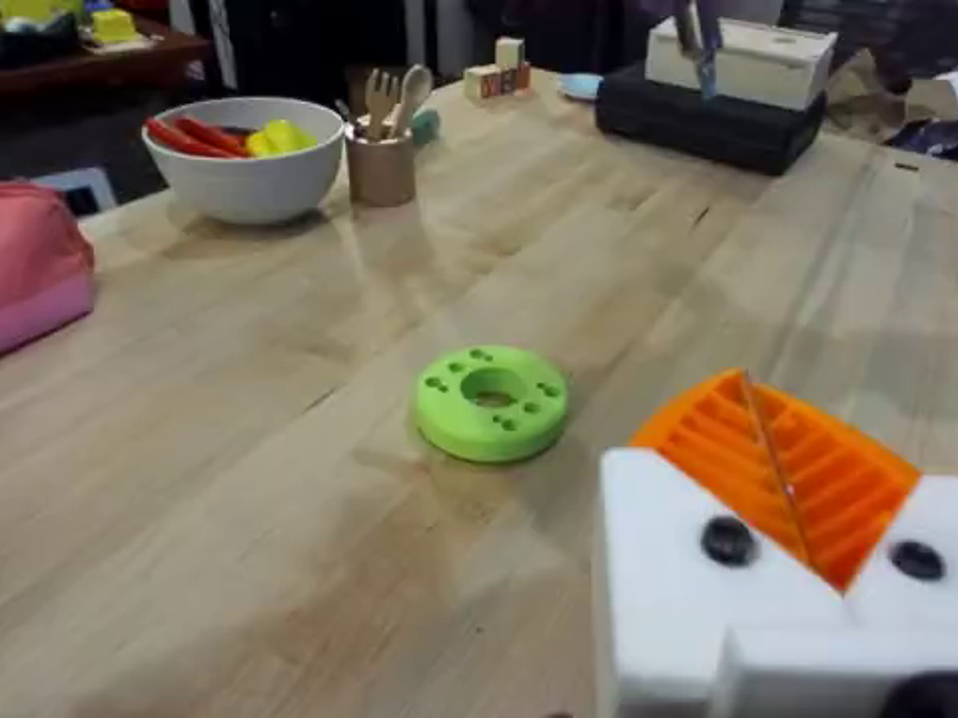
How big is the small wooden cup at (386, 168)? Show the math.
Real size ≈ 5.6 cm
Edge pixels: (348, 168), (414, 168)
Apparent size = 414 - 348 = 66 px
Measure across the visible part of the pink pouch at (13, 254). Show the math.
Real size ≈ 10.3 cm
Edge pixels: (13, 184), (13, 346)
Apparent size = 346 - 184 = 162 px
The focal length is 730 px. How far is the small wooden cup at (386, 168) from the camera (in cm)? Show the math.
Distance = focal length × real size / apparent size = 730 × 5.6 / 66 = 61.9 cm
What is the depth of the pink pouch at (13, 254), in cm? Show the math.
Distance = focal length × real size / apparent size = 730 × 10.3 / 162 = 46.4 cm
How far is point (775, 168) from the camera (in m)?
0.772
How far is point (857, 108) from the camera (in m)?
1.018
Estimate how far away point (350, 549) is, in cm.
34.7
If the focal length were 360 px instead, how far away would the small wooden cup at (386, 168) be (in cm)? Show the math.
Distance = focal length × real size / apparent size = 360 × 5.6 / 66 = 30.5 cm
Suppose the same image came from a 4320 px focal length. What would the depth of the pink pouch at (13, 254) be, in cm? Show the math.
Distance = focal length × real size / apparent size = 4320 × 10.3 / 162 = 274.7 cm
